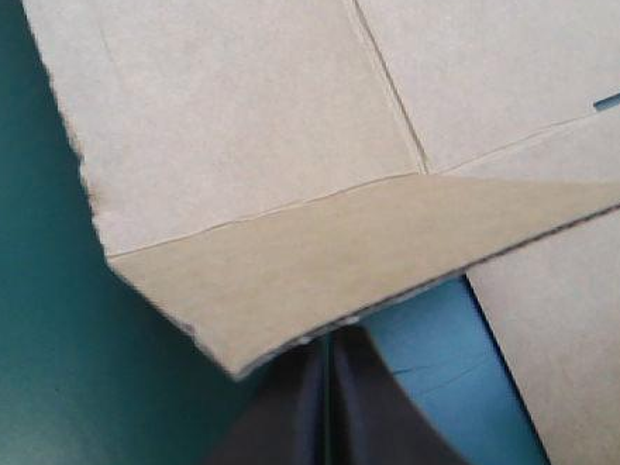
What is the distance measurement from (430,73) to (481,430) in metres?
0.11

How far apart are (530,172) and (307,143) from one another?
71 mm

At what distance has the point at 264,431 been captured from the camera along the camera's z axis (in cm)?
8.5

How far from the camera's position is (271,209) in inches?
8.48

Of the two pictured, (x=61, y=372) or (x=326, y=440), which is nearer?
(x=326, y=440)

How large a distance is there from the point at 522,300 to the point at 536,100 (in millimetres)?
65

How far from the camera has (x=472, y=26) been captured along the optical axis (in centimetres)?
22.9

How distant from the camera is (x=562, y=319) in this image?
0.691 ft

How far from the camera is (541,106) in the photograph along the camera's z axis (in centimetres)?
22.3

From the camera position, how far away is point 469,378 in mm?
208

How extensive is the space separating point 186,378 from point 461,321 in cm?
8.3

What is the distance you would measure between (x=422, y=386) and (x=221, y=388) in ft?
0.19

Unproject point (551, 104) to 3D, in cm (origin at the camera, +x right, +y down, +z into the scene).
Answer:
(7.8, -4.1, 22.3)

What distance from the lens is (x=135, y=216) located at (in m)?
0.21

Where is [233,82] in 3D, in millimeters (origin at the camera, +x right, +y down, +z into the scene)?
(-25, -49, 224)

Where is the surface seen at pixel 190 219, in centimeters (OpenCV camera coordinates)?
(-3.6, -0.4, 21.4)

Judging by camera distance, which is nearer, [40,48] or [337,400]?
[337,400]

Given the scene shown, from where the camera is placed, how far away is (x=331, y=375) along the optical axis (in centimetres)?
10.1

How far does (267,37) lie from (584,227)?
0.387 feet

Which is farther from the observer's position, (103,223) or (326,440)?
(103,223)

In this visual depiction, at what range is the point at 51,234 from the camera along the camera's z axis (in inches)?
8.50
